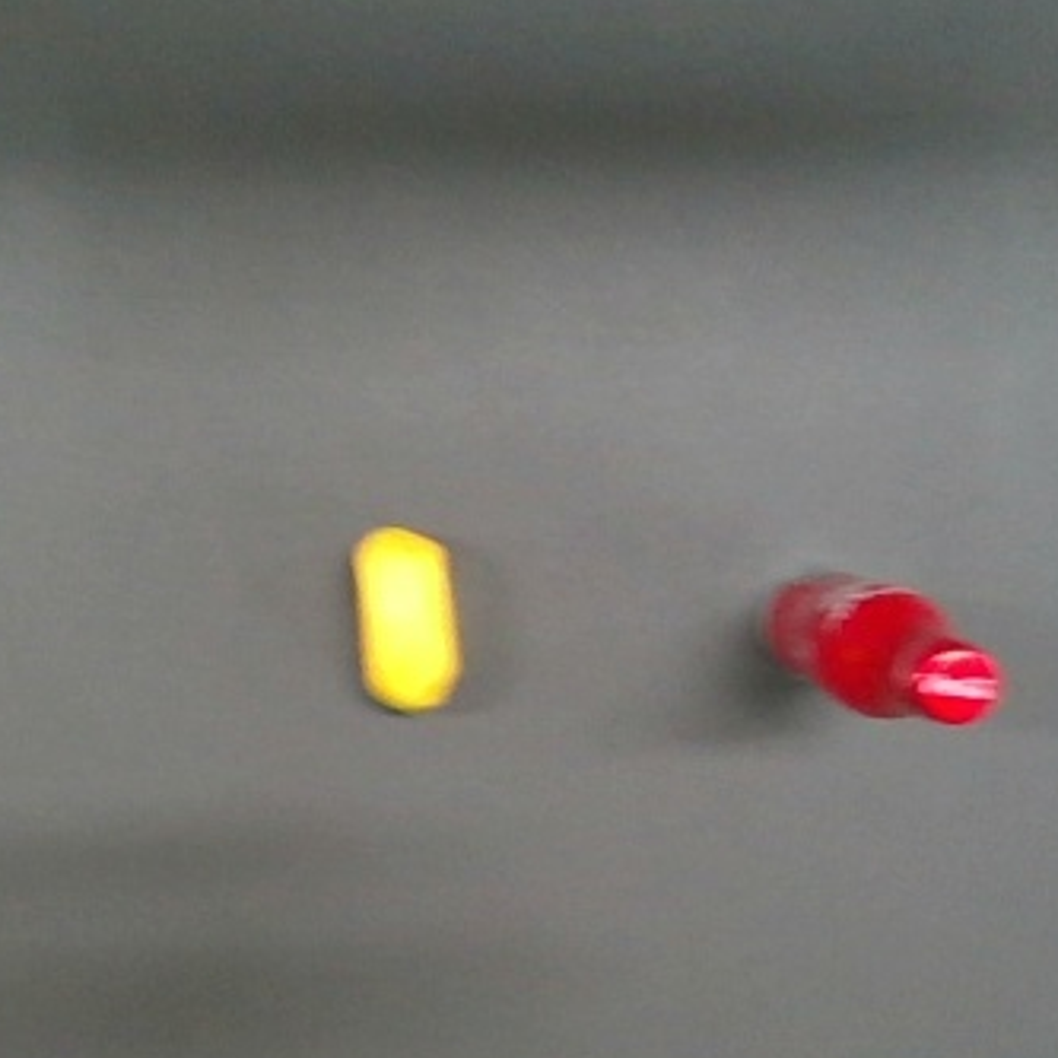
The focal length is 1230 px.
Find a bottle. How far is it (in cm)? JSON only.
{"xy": [868, 643], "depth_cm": 44.5}
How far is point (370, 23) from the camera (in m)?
0.535
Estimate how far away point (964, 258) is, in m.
0.552
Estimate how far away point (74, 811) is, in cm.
59.2
